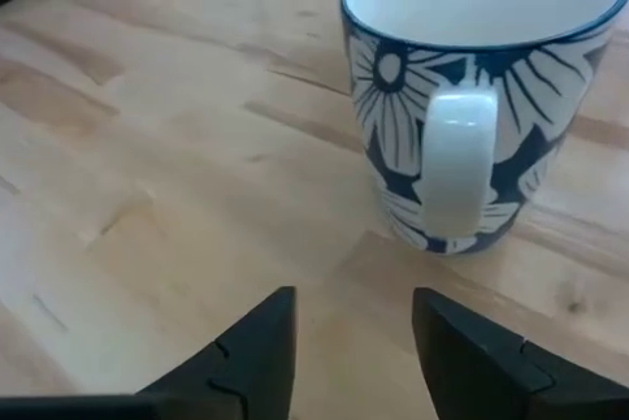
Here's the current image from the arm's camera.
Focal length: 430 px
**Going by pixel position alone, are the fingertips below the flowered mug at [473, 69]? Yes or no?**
yes

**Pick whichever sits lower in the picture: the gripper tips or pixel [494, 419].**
pixel [494, 419]

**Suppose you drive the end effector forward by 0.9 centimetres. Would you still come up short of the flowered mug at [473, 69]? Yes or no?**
yes

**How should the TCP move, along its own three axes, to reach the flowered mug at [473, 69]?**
right by 2.7 centimetres, up by 5.6 centimetres and forward by 2.0 centimetres

